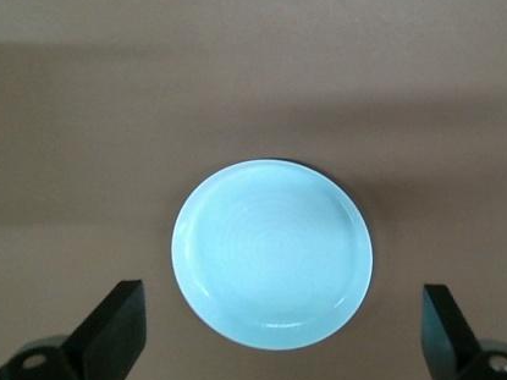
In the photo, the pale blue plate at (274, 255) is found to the left of the gripper.
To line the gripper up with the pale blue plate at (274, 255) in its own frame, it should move 2.9 cm left and 9.7 cm down.
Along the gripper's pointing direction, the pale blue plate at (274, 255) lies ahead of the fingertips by 27.3 cm.
